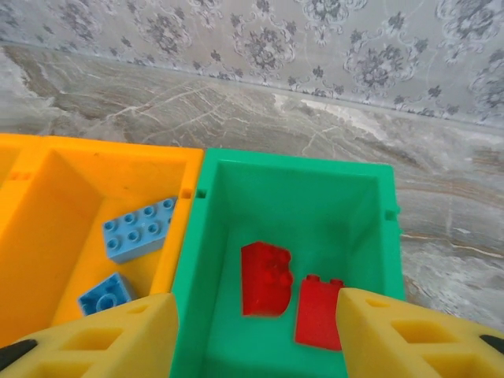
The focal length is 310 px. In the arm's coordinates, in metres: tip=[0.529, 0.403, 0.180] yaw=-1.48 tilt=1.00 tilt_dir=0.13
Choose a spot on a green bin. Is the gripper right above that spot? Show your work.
Green bin: pixel (299, 198)
Going straight down, the gripper lands at: (270, 346)
Gap right in the image ≈ 0.026 m
Gap up in the image ≈ 0.090 m
Image right, in the arm's axes = (cos(yaw), sin(yaw)) = (cos(-1.48), sin(-1.48)) = (0.091, -0.996)
Image up, in the arm's axes = (-sin(yaw), cos(yaw)) = (0.996, 0.091)
Move = gap right × image right + gap up × image up = 0.026 × (0.091, -0.996) + 0.090 × (0.996, 0.091) = (0.092, -0.018) m
Goal = tip + move = (0.529, 0.403) + (0.092, -0.018) = (0.621, 0.385) m
Distance to move = √(0.092² + (-0.018)²) = 0.094 m
Lined up (within 0.02 m)? 0.094 ≥ 0.02, so no
